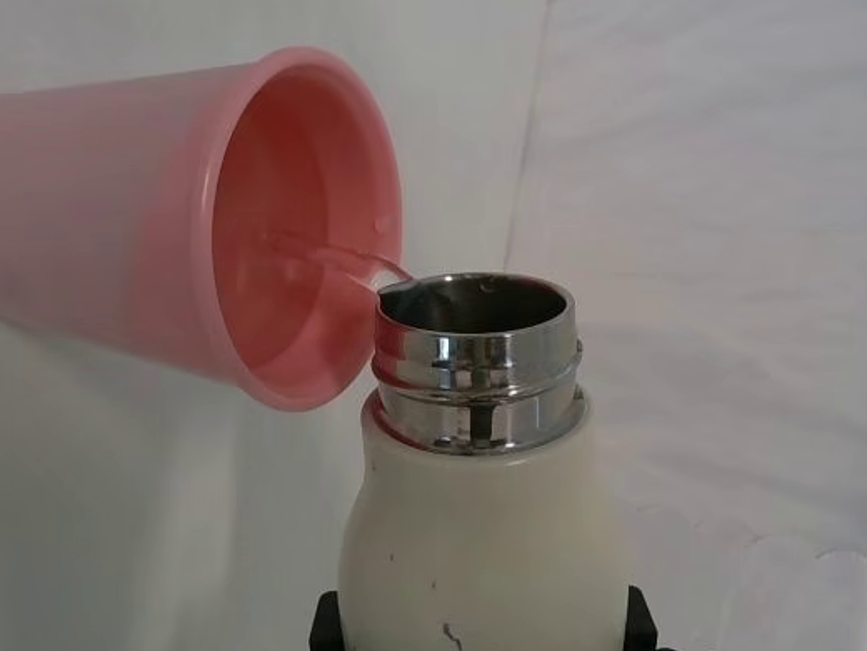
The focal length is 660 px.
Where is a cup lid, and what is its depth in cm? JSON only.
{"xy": [167, 221], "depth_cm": 10.5}
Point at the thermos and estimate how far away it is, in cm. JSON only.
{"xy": [472, 553], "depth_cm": 12.9}
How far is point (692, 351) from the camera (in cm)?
47.6
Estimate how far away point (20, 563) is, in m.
0.175
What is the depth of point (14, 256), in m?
0.130
